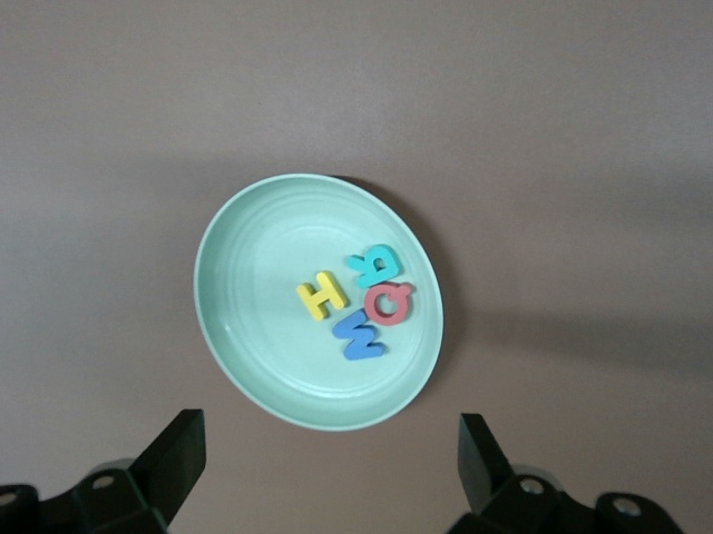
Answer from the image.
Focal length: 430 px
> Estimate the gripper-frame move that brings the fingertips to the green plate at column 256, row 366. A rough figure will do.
Left: 8 centimetres, then down: 4 centimetres, then forward: 20 centimetres
